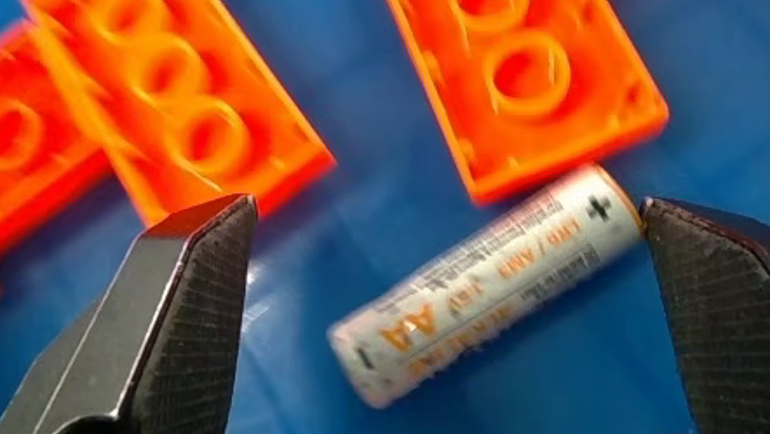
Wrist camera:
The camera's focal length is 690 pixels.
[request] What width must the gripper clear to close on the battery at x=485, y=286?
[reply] 15 mm
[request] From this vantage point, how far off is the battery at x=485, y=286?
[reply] 105 mm
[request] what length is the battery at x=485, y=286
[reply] 51 mm
